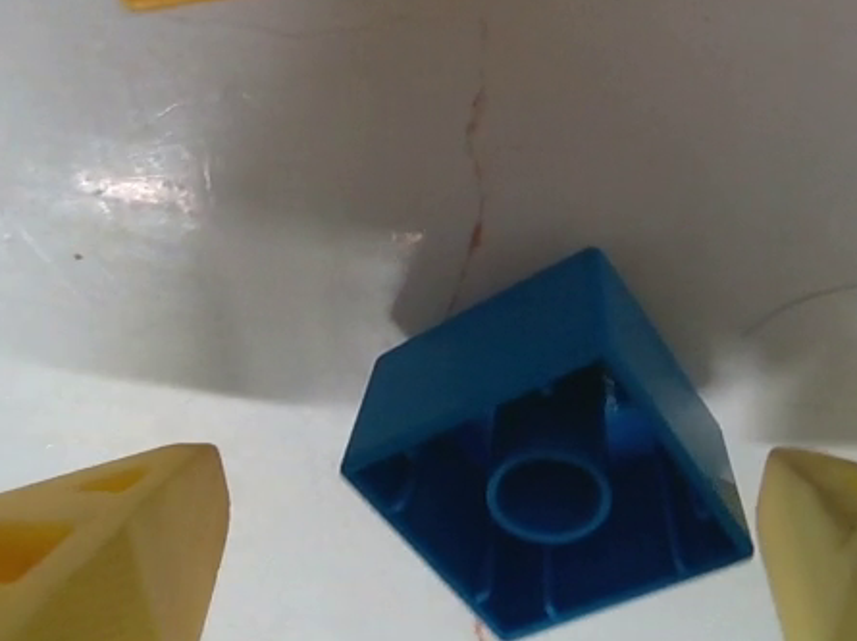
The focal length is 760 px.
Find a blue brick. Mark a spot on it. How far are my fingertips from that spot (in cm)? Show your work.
Where the fingertips would meet: pixel (496, 484), depth ≈ 9.4 cm
Blue brick: pixel (538, 445), depth ≈ 8.1 cm
Forward = object depth - fingertip depth = 8.1 - 9.4 = -1.3 cm
Right of the fingertips ≈ 0.4 cm
Down from the fingertips ≈ -0.9 cm
Total distance = sqrt(forward^2 + right^2 + down^2) = sqrt((-1.3)^2 + 0.4^2 + (-0.9)^2) = 1.6 cm
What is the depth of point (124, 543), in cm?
7.0
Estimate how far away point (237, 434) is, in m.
0.110
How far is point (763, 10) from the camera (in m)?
0.078
